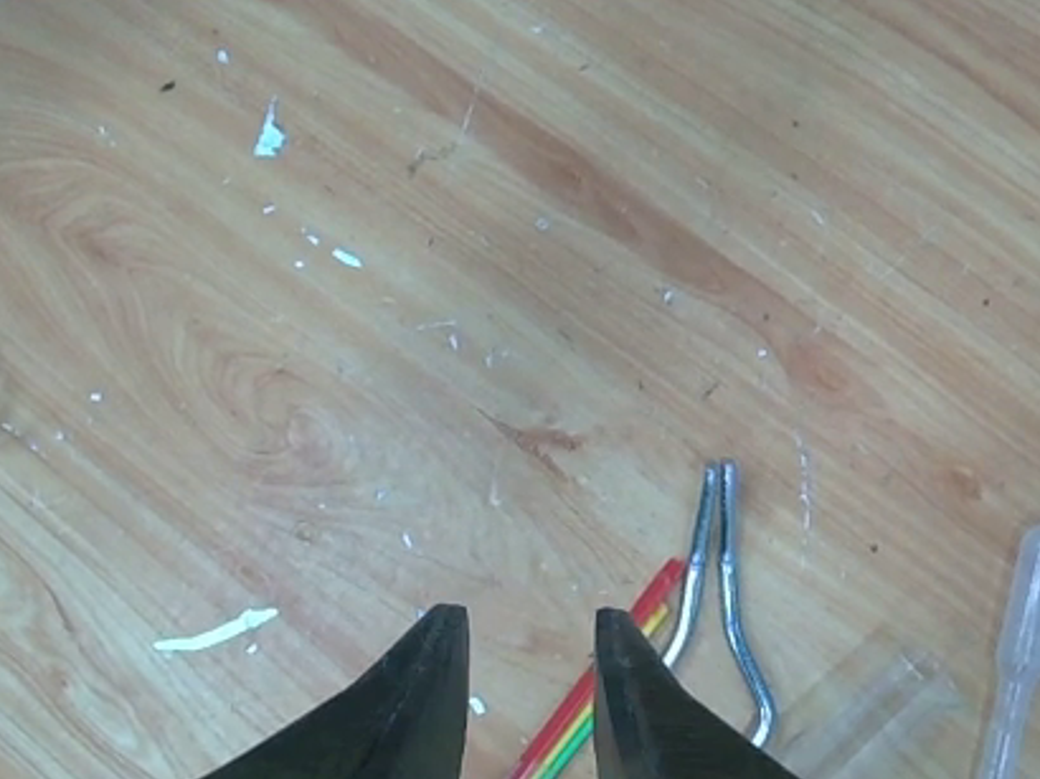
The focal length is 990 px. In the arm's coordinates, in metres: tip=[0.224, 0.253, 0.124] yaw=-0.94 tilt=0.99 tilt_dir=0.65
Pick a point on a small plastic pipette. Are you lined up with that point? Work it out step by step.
Small plastic pipette: pixel (1026, 643)
Where the gripper would land, going straight down: (558, 631)
Gap right in the picture ≈ 0.119 m
Gap up in the picture ≈ -0.004 m
Picture right, in the arm's axes = (cos(yaw), sin(yaw)) = (cos(-0.94), sin(-0.94)) = (0.590, -0.808)
Picture up, in the arm's axes = (-sin(yaw), cos(yaw)) = (0.808, 0.590)
Move = gap right · picture right + gap up · picture up = 0.119 · (0.590, -0.808) + (-0.004) · (0.808, 0.590) = (0.067, -0.099) m
Target = tip + move = (0.224, 0.253) + (0.067, -0.099) = (0.291, 0.154) m
Length of the move = √(0.067² + (-0.099)²) = 0.120 m
Lined up (within 0.02 m)? 0.120 ≥ 0.02, so no
